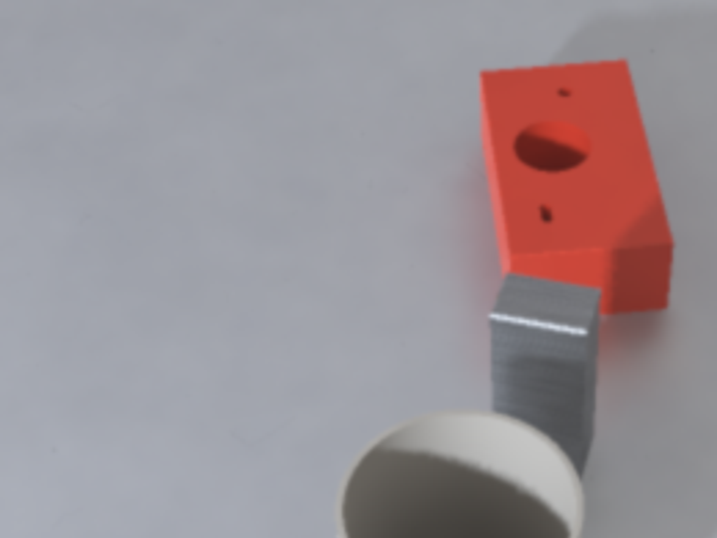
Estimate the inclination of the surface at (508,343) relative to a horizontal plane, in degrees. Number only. 90
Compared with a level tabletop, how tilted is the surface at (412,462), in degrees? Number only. 89
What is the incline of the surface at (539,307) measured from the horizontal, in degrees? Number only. 1
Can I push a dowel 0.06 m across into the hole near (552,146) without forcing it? no
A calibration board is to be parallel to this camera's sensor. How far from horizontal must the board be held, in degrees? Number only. 45
